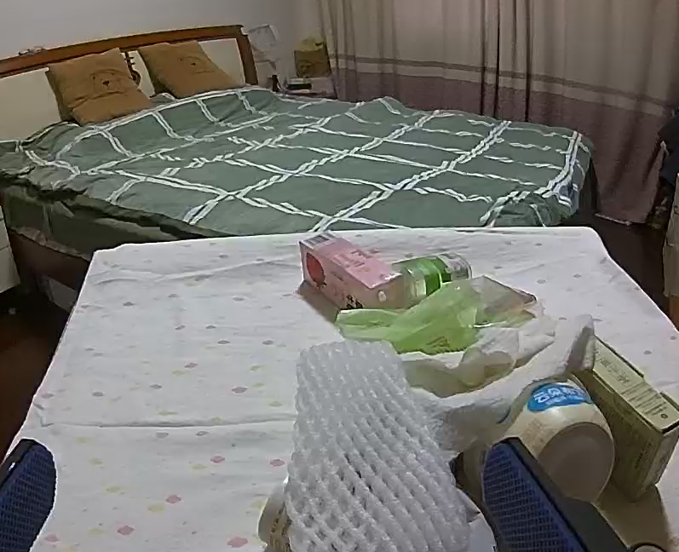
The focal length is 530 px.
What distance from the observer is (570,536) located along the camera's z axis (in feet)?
0.251

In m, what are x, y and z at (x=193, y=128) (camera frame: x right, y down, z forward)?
(-0.649, -0.684, 2.270)

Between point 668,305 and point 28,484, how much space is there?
86.56 inches

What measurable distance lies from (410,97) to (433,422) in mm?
3350

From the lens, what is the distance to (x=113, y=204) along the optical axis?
1.421m

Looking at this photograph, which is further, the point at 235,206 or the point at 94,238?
the point at 94,238

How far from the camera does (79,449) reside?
1.113 ft

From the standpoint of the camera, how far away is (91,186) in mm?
1532

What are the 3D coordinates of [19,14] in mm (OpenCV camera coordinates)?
(-1429, -1257, 1886)

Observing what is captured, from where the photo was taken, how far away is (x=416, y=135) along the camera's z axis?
2058mm

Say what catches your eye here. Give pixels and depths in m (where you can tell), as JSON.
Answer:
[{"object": "green checked cover", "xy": [291, 167], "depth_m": 1.649}, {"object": "white foam net sleeve", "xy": [363, 474]}, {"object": "green-white carton", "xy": [635, 411], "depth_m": 0.286}, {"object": "pink box", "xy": [346, 270], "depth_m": 0.499}, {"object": "blue label", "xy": [559, 397], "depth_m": 0.272}, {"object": "green bag", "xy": [411, 324], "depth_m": 0.371}]

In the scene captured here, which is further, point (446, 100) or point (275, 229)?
point (446, 100)

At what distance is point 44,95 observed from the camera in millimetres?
2040

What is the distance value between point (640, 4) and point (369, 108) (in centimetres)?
181.7

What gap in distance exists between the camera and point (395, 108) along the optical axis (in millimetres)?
2488

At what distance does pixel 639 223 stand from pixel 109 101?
2.996 meters

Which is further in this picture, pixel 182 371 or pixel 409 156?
pixel 409 156

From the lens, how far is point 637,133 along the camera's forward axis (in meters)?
2.652
